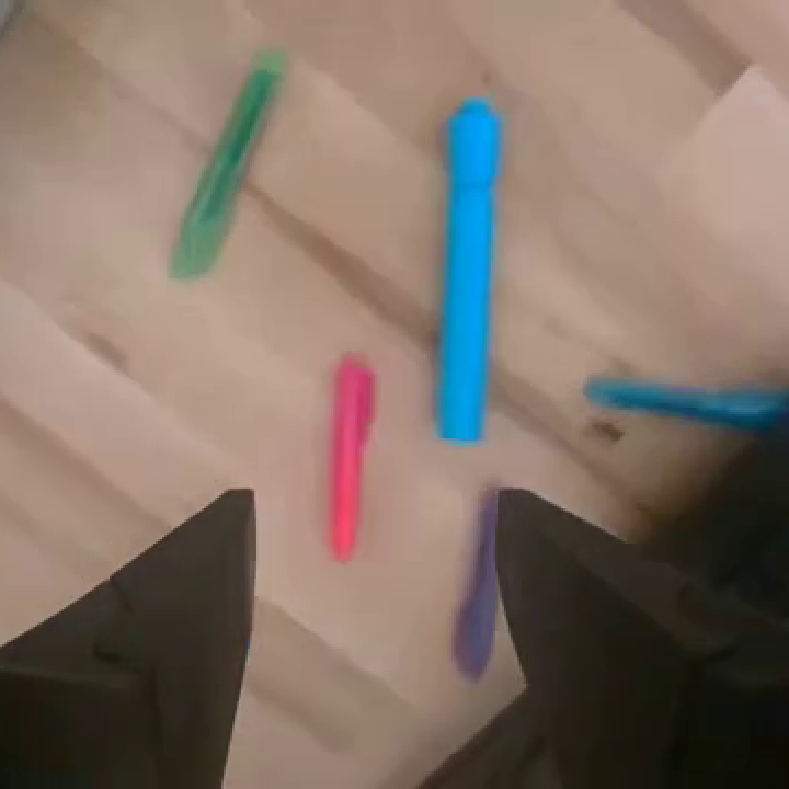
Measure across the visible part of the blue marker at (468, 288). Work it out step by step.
Real size ≈ 12.2 cm
Endpoints: (462, 441), (477, 100)
Size in the image = √((477 - 462)² + (441 - 100)²) = 341 px
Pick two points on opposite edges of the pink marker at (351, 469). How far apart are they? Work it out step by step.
Real size ≈ 8.7 cm
Endpoints: (347, 560), (356, 358)
Size in the image = √((356 - 347)² + (560 - 358)²) = 202 px
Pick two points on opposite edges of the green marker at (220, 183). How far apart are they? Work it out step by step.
Real size ≈ 8.7 cm
Endpoints: (187, 277), (269, 50)
Size in the image = √((269 - 187)² + (277 - 50)²) = 241 px
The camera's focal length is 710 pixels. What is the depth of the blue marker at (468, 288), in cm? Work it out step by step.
Depth = focal length · real size / size in the image = 710 · 12.2 / 341 = 25.4 cm
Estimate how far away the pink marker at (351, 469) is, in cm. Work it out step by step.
Depth = focal length · real size / size in the image = 710 · 8.7 / 202 = 30.6 cm
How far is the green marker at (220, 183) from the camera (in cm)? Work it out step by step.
Depth = focal length · real size / size in the image = 710 · 8.7 / 241 = 25.6 cm
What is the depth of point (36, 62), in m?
0.258
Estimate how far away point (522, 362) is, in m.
0.278
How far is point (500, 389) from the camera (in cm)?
28.2
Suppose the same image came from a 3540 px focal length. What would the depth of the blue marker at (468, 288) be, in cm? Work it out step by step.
Depth = focal length · real size / size in the image = 3540 · 12.2 / 341 = 126.7 cm
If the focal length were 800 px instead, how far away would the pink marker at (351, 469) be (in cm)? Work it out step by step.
Depth = focal length · real size / size in the image = 800 · 8.7 / 202 = 34.5 cm
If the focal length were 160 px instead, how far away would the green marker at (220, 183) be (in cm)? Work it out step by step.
Depth = focal length · real size / size in the image = 160 · 8.7 / 241 = 5.8 cm
